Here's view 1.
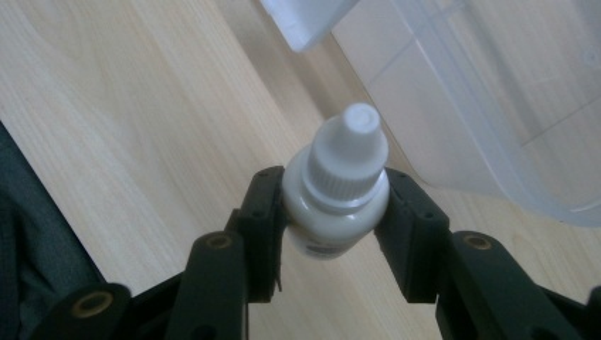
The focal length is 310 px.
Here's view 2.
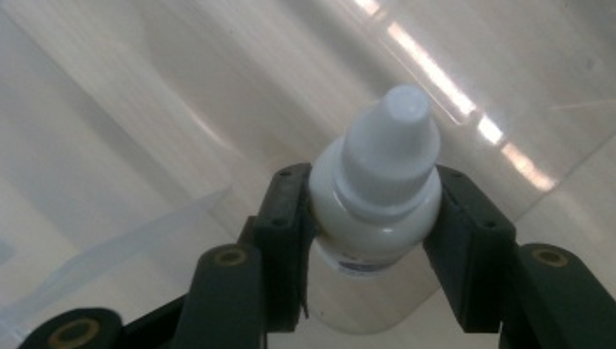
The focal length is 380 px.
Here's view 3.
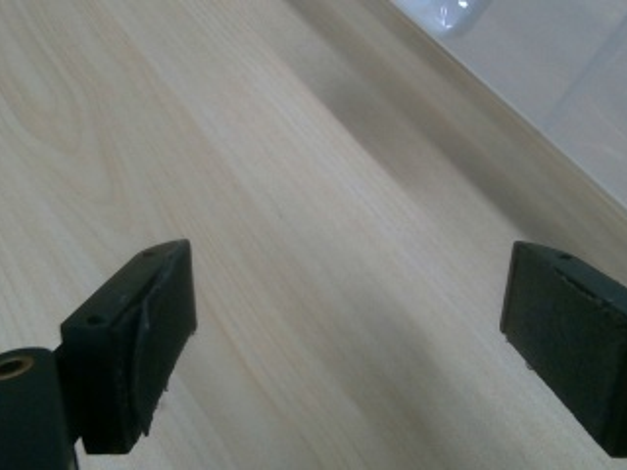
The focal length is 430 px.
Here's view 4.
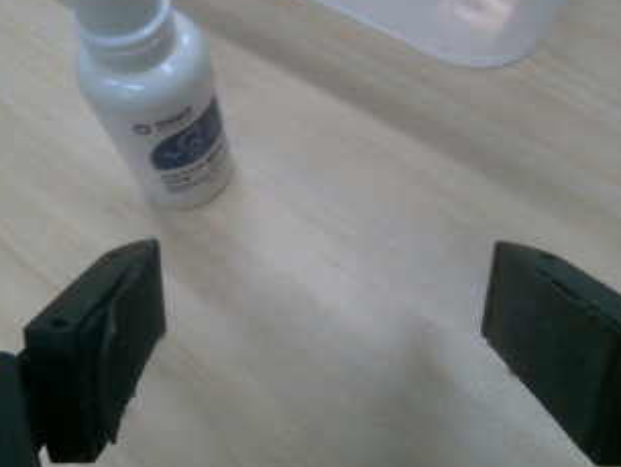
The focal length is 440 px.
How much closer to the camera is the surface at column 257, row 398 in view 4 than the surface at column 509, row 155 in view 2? 3.2cm
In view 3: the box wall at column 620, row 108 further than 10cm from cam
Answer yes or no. yes
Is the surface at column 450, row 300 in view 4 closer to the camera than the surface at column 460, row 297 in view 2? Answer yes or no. no
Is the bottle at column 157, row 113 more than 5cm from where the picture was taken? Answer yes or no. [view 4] yes
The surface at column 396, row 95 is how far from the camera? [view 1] 20.6cm
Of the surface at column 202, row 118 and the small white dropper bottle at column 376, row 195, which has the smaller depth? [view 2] the small white dropper bottle at column 376, row 195
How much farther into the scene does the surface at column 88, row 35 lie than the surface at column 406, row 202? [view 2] 8.3cm
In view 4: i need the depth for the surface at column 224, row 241 13.3cm
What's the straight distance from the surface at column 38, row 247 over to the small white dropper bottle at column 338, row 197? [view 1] 33.3cm
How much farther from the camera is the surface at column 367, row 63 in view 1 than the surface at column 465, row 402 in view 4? 8.8cm
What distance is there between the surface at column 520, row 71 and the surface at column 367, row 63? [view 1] 10.9cm
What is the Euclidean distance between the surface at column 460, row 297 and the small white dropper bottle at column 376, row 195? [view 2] 2.7cm
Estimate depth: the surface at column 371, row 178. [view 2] 7.4cm
